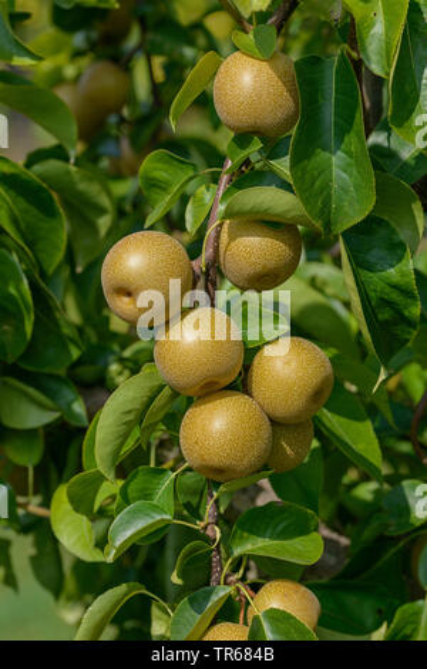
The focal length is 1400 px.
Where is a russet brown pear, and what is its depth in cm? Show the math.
Pixel: (225, 436)
Edge pixels: (181, 429), (271, 443)
Apparent size = sqrt((271 - 181)^2 + (443 - 429)^2) = 91 px
Real size: about 6.9 cm
Depth = focal length * real size / apparent size = 1400 * 6.9 / 91 = 106.2 cm
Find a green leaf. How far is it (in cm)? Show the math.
Pixel: (330, 145)
Edge pixels: (323, 59), (338, 231)
Apparent size = sqrt((338 - 323)^2 + (231 - 59)^2) = 173 px
Real size: about 13.1 cm
Depth = focal length * real size / apparent size = 1400 * 13.1 / 173 = 106.0 cm
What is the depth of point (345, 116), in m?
1.080
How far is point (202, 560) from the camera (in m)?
1.124
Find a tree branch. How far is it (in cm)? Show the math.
Pixel: (215, 234)
Edge pixels: (211, 303), (225, 158)
Apparent size = sqrt((225 - 211)^2 + (303 - 158)^2) = 146 px
Real size: about 11.7 cm
Depth = focal length * real size / apparent size = 1400 * 11.7 / 146 = 112.2 cm
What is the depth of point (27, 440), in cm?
141.6
